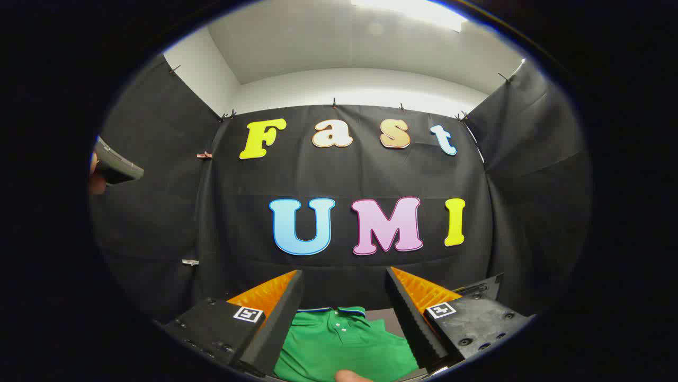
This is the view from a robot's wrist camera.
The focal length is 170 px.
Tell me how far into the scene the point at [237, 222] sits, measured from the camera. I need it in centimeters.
74.7 cm
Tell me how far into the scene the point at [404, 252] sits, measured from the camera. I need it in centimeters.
77.3 cm
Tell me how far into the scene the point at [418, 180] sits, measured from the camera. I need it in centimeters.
86.4 cm
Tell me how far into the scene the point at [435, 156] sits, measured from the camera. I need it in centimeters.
90.8 cm
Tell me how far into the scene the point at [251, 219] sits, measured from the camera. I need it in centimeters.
75.7 cm
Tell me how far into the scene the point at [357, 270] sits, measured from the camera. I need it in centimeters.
74.7 cm
